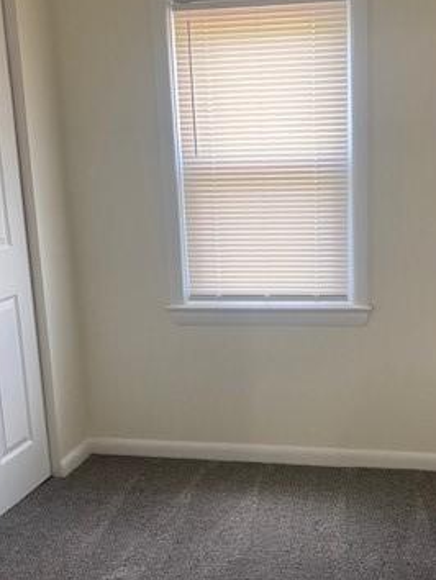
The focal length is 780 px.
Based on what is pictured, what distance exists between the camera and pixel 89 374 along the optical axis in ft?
12.2

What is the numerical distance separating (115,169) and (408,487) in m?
1.85

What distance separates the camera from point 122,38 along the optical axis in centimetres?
337

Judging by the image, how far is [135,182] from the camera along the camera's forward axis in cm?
348

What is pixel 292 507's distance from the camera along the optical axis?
10.2 feet

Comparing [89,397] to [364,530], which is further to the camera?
[89,397]

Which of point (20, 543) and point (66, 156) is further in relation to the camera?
point (66, 156)

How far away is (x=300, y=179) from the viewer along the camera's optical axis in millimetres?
3306

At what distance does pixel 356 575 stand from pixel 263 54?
2.06 meters

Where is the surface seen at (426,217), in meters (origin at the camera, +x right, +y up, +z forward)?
(0.85, 0.30, 3.17)

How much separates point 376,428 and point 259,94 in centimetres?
151

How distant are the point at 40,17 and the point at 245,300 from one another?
1451 mm

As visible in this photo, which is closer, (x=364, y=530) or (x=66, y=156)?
(x=364, y=530)

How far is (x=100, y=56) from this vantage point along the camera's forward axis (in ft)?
11.2

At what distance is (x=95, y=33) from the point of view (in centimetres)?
340

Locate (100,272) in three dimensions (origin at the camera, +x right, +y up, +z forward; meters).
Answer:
(-0.53, 0.08, 3.61)

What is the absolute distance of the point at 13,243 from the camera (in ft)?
10.7

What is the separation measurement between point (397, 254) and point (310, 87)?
2.53 feet

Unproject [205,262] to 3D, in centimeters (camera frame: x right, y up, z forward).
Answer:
(-5, 12, 350)

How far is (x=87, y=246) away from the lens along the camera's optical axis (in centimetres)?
360

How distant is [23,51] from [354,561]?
91.8 inches
